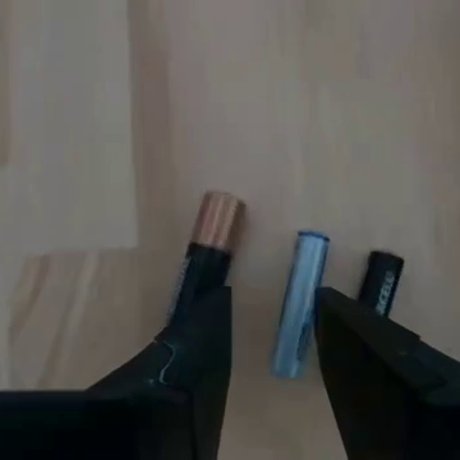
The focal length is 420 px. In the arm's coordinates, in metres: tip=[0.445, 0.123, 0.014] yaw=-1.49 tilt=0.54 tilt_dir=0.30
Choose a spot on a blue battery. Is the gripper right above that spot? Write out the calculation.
Blue battery: at (297, 320)
Spot straight below the gripper: (274, 302)
Gap right in the picture ≈ 0.008 m
Gap up in the picture ≈ -0.005 m
Picture right, in the arm's axes = (cos(yaw), sin(yaw)) = (cos(-1.49), sin(-1.49)) = (0.081, -0.997)
Picture up, in the arm's axes = (-sin(yaw), cos(yaw)) = (0.997, 0.081)
Move = gap right × picture right + gap up × picture up = 0.008 × (0.081, -0.997) + (-0.005) × (0.997, 0.081) = (-0.004, -0.008) m
Target = tip + move = (0.445, 0.123) + (-0.004, -0.008) = (0.441, 0.115) m
Distance to move = √((-0.004)² + (-0.008)²) = 0.009 m
Lined up (within 0.02 m)? 0.009 < 0.02, so yes
